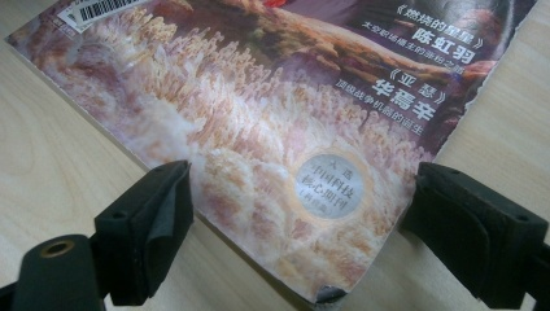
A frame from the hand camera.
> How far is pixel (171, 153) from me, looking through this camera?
around 10.3 centimetres
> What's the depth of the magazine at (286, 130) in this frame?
around 10.1 centimetres
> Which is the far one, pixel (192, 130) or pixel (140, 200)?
pixel (192, 130)
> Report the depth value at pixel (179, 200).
around 7.9 centimetres
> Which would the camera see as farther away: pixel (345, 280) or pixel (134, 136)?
pixel (134, 136)
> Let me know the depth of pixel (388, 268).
around 10.5 centimetres
